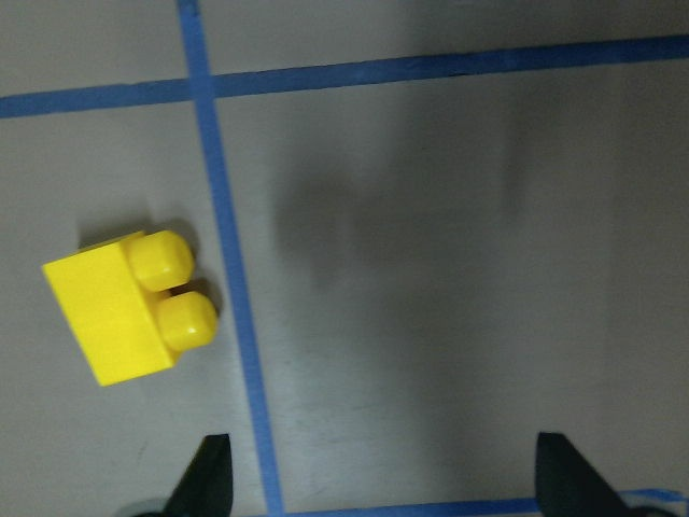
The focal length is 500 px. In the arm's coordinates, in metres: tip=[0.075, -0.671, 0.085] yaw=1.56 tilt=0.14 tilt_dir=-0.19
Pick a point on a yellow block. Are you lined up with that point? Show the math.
Yellow block: at (124, 306)
Going straight down, the gripper lands at: (376, 332)
Gap right in the picture ≈ -0.108 m
Gap up in the picture ≈ 0.026 m
Picture right, in the arm's axes = (cos(yaw), sin(yaw)) = (cos(1.56), sin(1.56)) = (0.011, 1.000)
Picture up, in the arm's axes = (-sin(yaw), cos(yaw)) = (-1.000, 0.011)
Move = gap right · picture right + gap up · picture up = -0.108 · (0.011, 1.000) + 0.026 · (-1.000, 0.011) = (-0.027, -0.108) m
Goal = tip + move = (0.075, -0.671) + (-0.027, -0.108) = (0.048, -0.779) m
Distance to move = √((-0.027)² + (-0.108)²) = 0.111 m
Lined up (within 0.02 m)? 0.111 ≥ 0.02, so no
